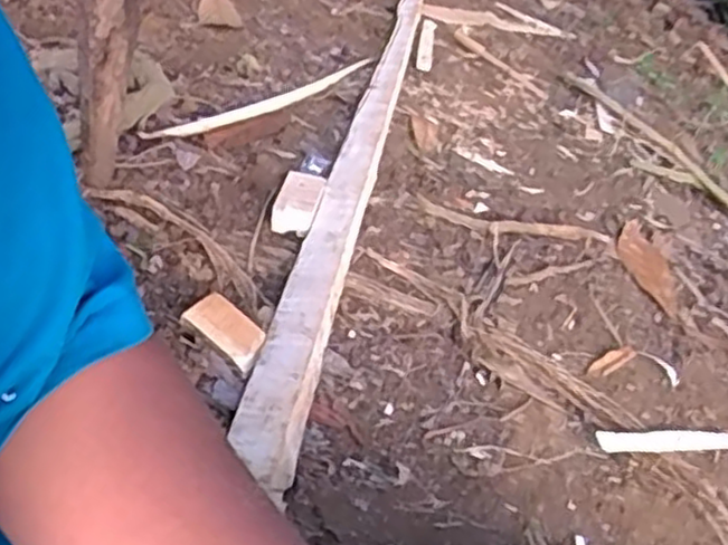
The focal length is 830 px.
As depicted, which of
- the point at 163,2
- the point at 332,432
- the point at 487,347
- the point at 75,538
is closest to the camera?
the point at 75,538

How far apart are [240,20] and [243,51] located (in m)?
0.117

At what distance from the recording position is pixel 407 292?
90.7 cm

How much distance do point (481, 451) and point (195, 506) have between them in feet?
1.760

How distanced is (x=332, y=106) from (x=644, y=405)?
0.605 metres

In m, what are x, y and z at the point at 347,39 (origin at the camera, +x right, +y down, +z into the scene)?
(-0.028, -0.390, 1.383)

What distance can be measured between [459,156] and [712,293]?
382 mm

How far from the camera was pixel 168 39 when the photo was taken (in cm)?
121.8

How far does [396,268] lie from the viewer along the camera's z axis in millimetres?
934

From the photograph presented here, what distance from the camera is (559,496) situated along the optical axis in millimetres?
769

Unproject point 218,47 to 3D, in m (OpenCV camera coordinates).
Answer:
(-0.220, -0.341, 1.245)

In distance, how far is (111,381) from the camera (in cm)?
30.1

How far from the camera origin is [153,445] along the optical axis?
28.9 centimetres

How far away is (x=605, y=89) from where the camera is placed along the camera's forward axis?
1.498m

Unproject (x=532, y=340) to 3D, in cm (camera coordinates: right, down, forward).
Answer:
(18.1, 7.3, 89.8)

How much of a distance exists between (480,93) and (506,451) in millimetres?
740

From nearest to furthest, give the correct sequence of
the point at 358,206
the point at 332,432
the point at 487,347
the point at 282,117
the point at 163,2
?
the point at 332,432
the point at 487,347
the point at 358,206
the point at 282,117
the point at 163,2

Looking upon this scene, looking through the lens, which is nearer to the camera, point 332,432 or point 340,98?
point 332,432

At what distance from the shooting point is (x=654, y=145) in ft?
4.602

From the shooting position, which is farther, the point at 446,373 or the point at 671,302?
the point at 671,302

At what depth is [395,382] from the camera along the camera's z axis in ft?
2.688

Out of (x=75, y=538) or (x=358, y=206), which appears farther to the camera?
(x=358, y=206)

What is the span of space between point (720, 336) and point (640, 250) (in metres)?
0.145
